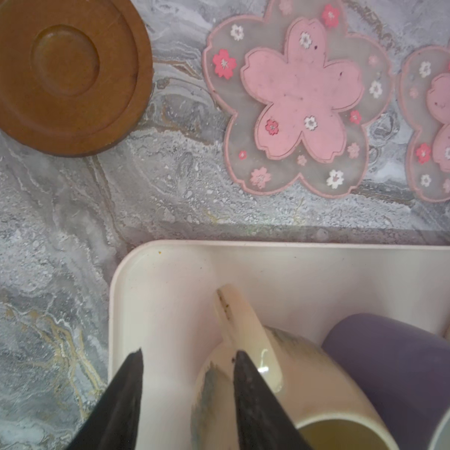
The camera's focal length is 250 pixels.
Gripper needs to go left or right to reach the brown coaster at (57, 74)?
left

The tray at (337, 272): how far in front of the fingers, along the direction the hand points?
about 10cm

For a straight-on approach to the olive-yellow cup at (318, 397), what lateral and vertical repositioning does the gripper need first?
6cm right, then 3cm down

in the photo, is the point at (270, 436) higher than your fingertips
no

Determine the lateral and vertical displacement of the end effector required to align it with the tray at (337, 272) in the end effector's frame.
12cm right, then 4cm down

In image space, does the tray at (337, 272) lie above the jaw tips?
yes

